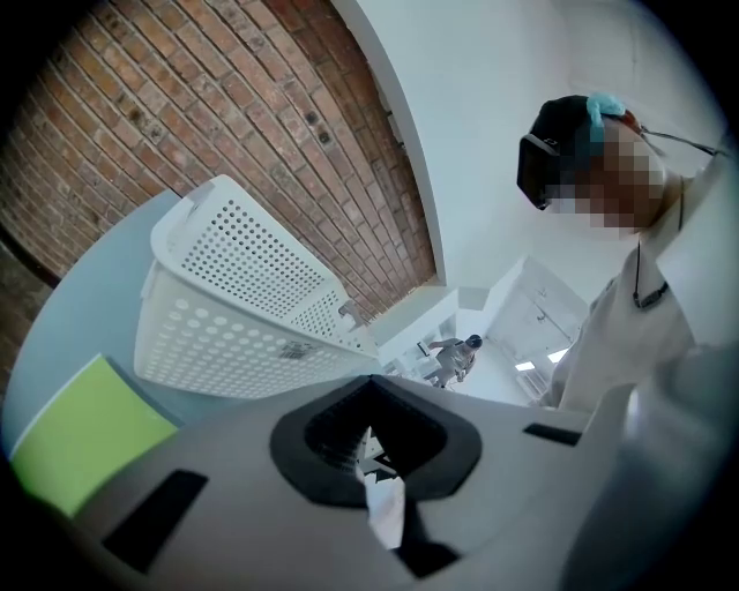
Find the distance between point x=387, y=356 and the camera.
Answer: 137.1cm
Let me know the depth of point x=290, y=247.
Answer: 33.3cm
What is the distance between the camera and point x=342, y=291?
Answer: 42.8cm
How far is point x=521, y=381 from me, looking through this camera?
Answer: 423.8cm
Between point x=263, y=381 and point x=283, y=274, what's the distance?
Answer: 23.0cm
Estimate depth: point x=283, y=274.
Answer: 36.3cm
